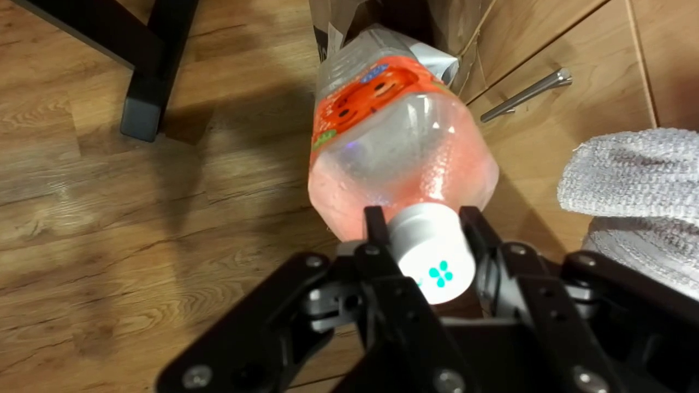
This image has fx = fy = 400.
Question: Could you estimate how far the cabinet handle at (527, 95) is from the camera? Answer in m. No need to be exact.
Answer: 0.42 m

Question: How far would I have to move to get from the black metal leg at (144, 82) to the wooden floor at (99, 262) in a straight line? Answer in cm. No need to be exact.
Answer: 45 cm

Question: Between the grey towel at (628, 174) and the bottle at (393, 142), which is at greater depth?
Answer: the grey towel

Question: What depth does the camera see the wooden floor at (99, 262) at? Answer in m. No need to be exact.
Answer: 0.96 m

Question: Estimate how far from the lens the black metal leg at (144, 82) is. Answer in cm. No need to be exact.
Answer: 87 cm

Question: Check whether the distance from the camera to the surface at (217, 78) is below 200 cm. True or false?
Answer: true

